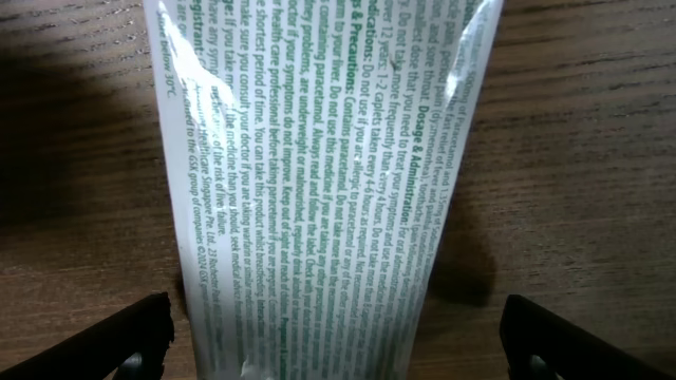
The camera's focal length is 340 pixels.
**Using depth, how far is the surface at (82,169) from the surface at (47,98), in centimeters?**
1.8 cm.

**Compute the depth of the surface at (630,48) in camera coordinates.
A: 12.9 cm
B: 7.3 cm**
B: 7.3 cm

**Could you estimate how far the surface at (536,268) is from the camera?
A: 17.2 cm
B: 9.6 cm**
B: 9.6 cm

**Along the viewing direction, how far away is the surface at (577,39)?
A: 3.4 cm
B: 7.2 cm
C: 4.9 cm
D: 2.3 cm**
B: 7.2 cm

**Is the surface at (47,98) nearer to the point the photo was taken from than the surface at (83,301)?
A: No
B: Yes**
B: Yes

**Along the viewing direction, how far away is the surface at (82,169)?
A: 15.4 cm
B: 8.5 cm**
B: 8.5 cm

